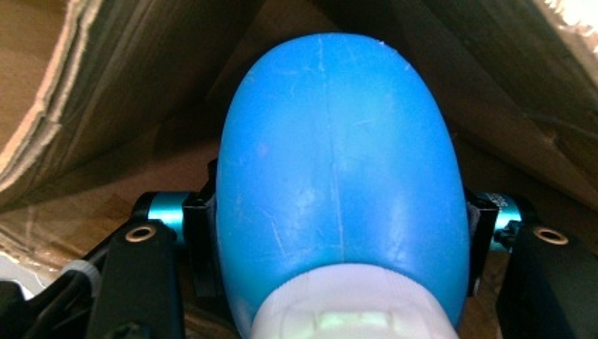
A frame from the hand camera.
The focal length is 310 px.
Input: Which is closest to the camera between the blue bottle located at x=339, y=185 and the point at x=476, y=88? Answer in a sentence.
Output: Depth-wise, of the blue bottle located at x=339, y=185 and the point at x=476, y=88, the nearer is the blue bottle located at x=339, y=185.
Input: Pick the farther one: the point at x=302, y=235 or the point at x=200, y=105. Answer in a sentence.
Output: Seen from the camera, of the point at x=302, y=235 and the point at x=200, y=105 the further one is the point at x=200, y=105.
Input: Could you estimate how far the point at x=535, y=175 is from the camera? Answer in a sentence.
Output: The camera sees the point at x=535, y=175 at a depth of 124 mm.
Input: How far back from the point at x=43, y=212 is the point at x=514, y=129 along the optical axis? Answer in a sentence.
Output: The point at x=514, y=129 is farther from the camera than the point at x=43, y=212 by 33 mm.
Input: Checking: how far is the point at x=271, y=269 from my camera right now? Answer in a sentence.
Output: From the lens, the point at x=271, y=269 is about 66 mm away.
Input: Roughly how far is the blue bottle located at x=339, y=185 from the point at x=200, y=105 in the actual scene? Answer in a sentence.
Output: The blue bottle located at x=339, y=185 and the point at x=200, y=105 sit about 156 mm from each other.
Input: How far is the point at x=476, y=88 from the point at x=271, y=269? Answer in a sentence.
Output: The direct distance between the point at x=476, y=88 and the point at x=271, y=269 works out to 85 mm.
